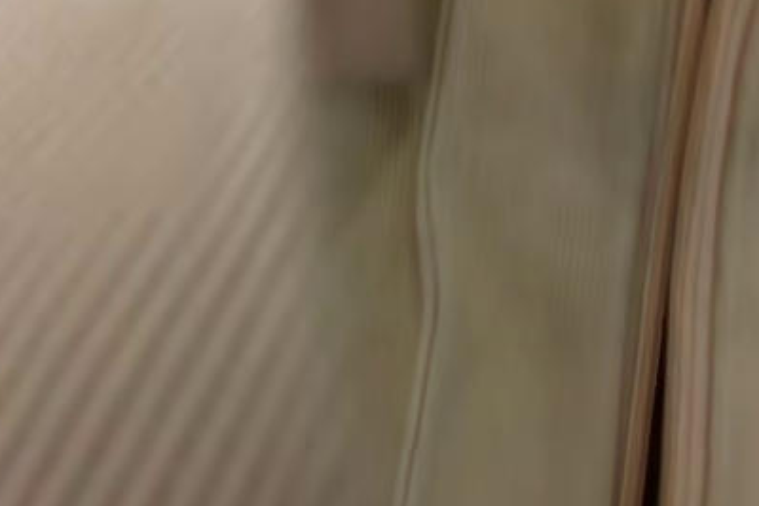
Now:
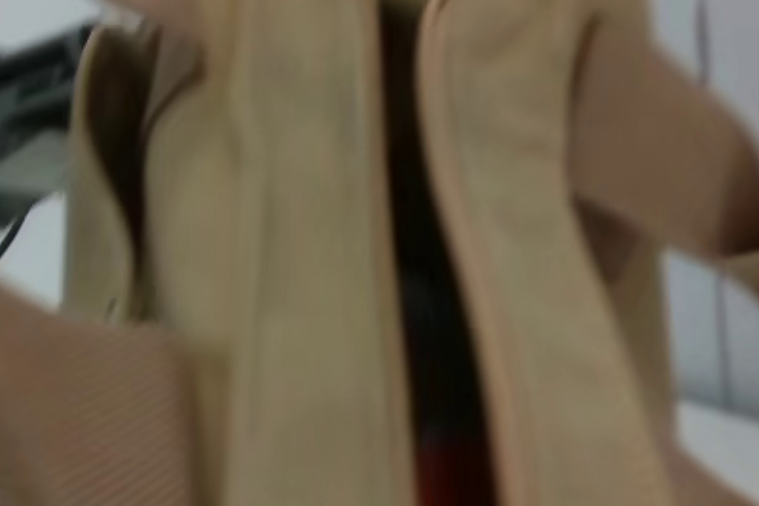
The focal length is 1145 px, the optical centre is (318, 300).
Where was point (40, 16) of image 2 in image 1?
out of view
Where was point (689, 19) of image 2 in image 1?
out of view
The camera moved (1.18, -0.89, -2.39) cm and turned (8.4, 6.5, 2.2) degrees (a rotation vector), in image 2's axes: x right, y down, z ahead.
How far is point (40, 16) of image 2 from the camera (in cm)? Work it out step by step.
Same point in image 1: out of view, so can't triangulate
Depth by eye ≈ 82.6 cm
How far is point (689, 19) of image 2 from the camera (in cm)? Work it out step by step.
Same point in image 1: out of view, so can't triangulate
Depth by eye ≈ 60.0 cm
